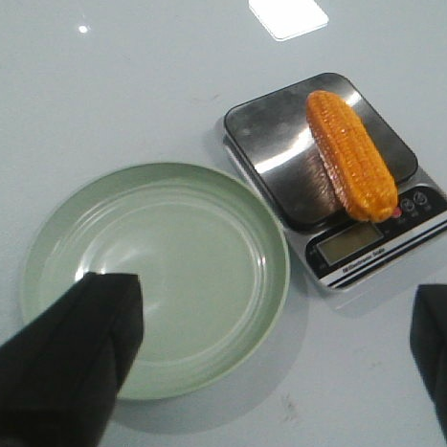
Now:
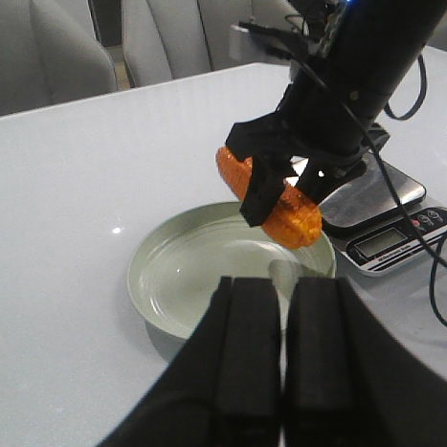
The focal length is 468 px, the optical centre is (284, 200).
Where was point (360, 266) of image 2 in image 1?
[319, 280]
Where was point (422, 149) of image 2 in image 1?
[426, 70]
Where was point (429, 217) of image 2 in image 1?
[414, 203]
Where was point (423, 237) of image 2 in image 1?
[403, 237]
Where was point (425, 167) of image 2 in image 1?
[425, 102]
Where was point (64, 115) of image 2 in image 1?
out of view
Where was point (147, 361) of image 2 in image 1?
hidden
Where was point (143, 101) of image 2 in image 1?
out of view
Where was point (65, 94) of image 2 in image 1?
out of view
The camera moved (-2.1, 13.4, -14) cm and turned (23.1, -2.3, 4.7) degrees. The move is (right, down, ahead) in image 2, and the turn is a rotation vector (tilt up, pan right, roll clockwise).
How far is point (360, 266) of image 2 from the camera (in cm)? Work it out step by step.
Match in image 1: (319, 280)
Lens distortion: small
With the camera's turn undone = (319, 280) rotated by (-23.1, 2.3, -4.7) degrees = (362, 497)
Parallax in y = 497 - 266 = 231 px
Pixels from centre = 497 - 200 = 297 px
Depth = (focal length * move down - pixels from centre * move ahead) / parallax = (468 * 13.4 - 297 * (-14)) / 231 = (6271.2 - (-4158)) / 231 = 10429.2 / 231 = 45.1 cm
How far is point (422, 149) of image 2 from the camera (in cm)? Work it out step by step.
Match in image 1: (426, 70)
Lens distortion: small
With the camera's turn undone = (426, 70) rotated by (-23.1, 2.3, -4.7) degrees = (439, 250)
Parallax in y = 250 - 149 = 101 px
Pixels from centre = 250 - 200 = 50 px
Depth = (focal length * move down - pixels from centre * move ahead) / parallax = (468 * 13.4 - 50 * (-14)) / 101 = (6271.2 - (-700)) / 101 = 6971.2 / 101 = 69.0 cm
